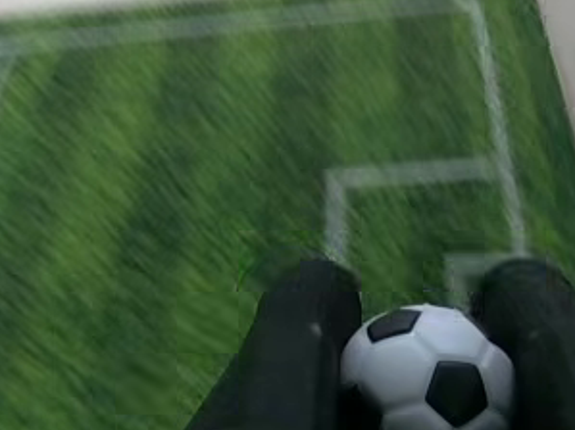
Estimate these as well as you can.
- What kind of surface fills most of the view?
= A green mat that looks like a soccer field
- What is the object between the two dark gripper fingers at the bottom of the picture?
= It is a black and white toy soccer ball.
- Checking: how far is the surface at (341, 41) from my camera right now? Answer in inches.
= 6.0
- Please report the distance between the lens and the surface at (360, 235). Answer in inches.
= 4.8
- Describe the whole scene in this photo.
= A gripper with two black fingers is around a small black and white soccer ball at the bottom of the view. Beneath it is a green mat printed like a soccer field, with striped grass and white lines. The mat looks a little blurry, and pale areas show beyond its edges.
- Tell me how far into the scene the soccer ball at (427, 394) sits, measured from the camera. Answer in inches.
= 3.0
